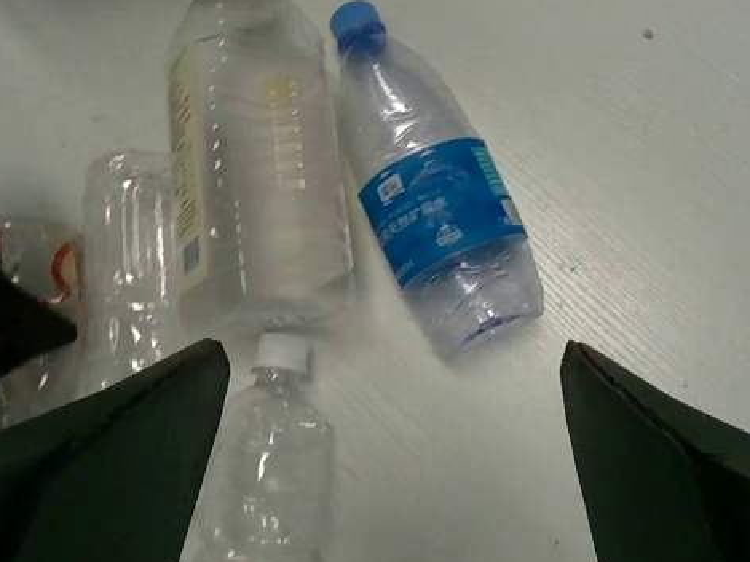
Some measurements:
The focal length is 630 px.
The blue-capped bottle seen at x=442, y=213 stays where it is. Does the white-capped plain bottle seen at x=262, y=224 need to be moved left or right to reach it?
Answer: right
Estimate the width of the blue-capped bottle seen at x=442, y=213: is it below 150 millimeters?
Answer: yep
